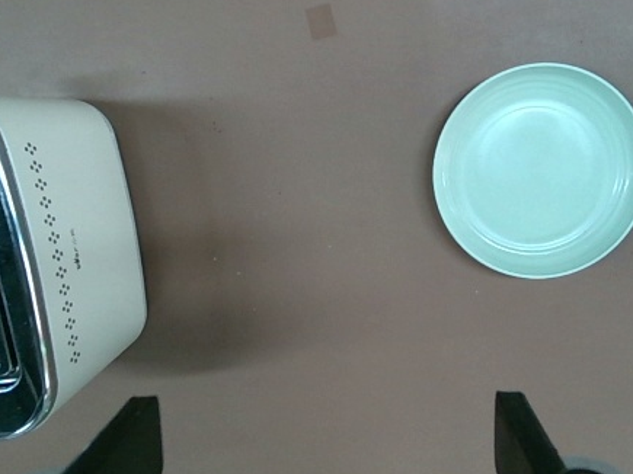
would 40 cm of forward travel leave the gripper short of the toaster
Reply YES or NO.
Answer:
NO.
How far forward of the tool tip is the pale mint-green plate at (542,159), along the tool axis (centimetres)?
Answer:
37.4 cm.
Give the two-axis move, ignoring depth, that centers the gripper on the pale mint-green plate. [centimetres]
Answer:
Right by 17.5 cm / up by 6.2 cm.
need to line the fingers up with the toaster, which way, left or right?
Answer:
Left.
